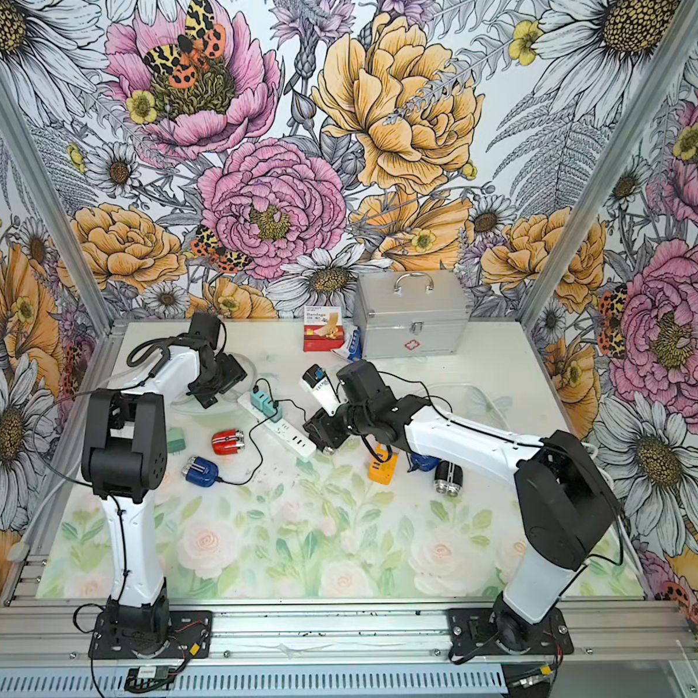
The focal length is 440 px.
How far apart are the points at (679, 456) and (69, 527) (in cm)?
114.1
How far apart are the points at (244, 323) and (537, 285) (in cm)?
79.9
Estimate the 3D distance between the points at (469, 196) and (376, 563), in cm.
80.4
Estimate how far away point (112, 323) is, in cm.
126.2
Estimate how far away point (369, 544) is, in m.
0.858
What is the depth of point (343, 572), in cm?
82.7
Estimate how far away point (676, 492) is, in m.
0.788
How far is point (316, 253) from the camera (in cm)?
110.6
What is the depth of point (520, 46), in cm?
77.8
